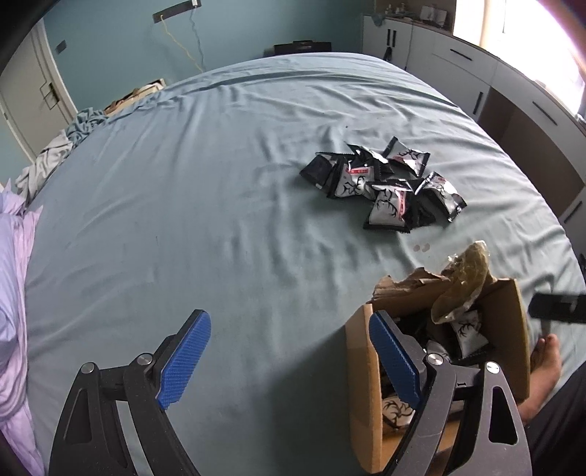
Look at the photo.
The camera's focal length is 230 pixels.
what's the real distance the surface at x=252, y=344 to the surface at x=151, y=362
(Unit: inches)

5.8 inches

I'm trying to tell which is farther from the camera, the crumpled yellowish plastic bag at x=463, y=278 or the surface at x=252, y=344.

the surface at x=252, y=344

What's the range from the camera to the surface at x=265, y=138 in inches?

13.9 inches

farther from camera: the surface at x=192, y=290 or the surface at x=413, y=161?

the surface at x=413, y=161

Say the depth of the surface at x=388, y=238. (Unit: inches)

9.9 inches

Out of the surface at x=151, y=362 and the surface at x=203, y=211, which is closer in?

the surface at x=151, y=362

